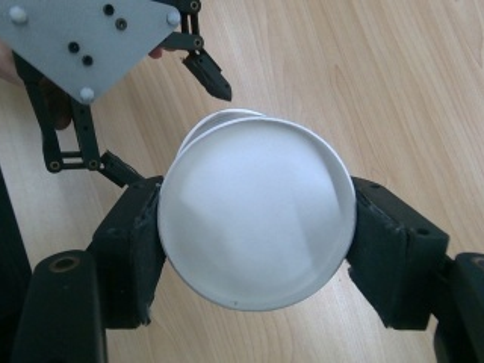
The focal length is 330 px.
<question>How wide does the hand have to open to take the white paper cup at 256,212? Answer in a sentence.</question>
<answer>In reality, the white paper cup at 256,212 is 5.3 centimeters wide.</answer>
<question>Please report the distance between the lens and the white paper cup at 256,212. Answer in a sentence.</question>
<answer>The white paper cup at 256,212 is at a depth of 9.0 centimeters.</answer>
